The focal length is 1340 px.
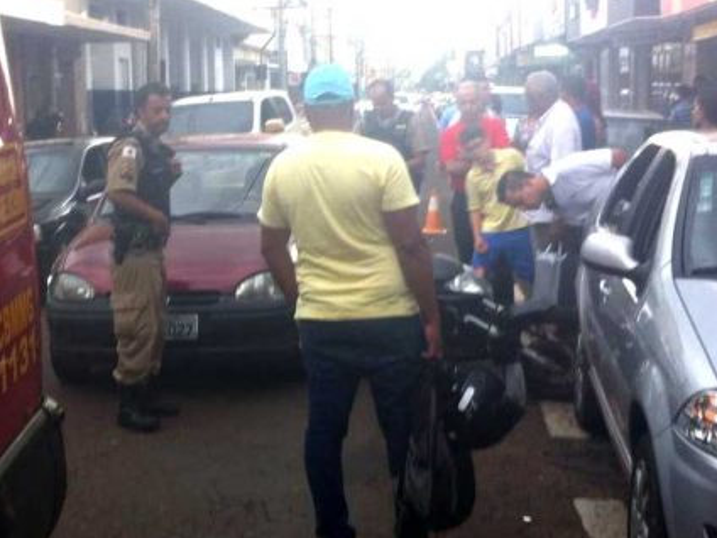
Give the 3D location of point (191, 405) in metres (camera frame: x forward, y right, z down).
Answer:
(7.62, -0.94, 0.77)

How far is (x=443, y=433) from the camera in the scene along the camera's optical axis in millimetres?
4671

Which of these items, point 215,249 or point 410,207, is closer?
point 410,207

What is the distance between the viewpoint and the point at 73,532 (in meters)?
5.50

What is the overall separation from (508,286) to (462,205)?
1877 mm

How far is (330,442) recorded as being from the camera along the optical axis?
4.75 m

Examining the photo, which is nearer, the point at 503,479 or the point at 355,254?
the point at 355,254

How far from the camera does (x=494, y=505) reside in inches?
225

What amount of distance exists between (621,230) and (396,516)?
1916 millimetres

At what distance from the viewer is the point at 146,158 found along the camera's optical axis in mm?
6906

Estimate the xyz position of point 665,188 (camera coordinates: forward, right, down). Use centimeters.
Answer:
(540, 124, -33)

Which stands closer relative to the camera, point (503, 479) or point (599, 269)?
point (599, 269)

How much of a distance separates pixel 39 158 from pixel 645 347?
30.0 ft

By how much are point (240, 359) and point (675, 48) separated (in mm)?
24583

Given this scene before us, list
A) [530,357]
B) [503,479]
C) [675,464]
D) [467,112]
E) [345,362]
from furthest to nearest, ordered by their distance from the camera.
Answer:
[467,112] → [530,357] → [503,479] → [345,362] → [675,464]

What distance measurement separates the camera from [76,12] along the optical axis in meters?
27.8

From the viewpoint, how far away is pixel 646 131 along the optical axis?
13719 millimetres

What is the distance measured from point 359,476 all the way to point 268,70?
171 feet

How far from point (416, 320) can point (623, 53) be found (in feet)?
113

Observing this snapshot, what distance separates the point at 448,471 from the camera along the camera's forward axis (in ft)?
15.1

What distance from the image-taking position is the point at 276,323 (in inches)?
300

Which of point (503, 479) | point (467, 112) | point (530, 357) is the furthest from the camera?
point (467, 112)

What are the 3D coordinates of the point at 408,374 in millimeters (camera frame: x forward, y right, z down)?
(4671, 174, 369)
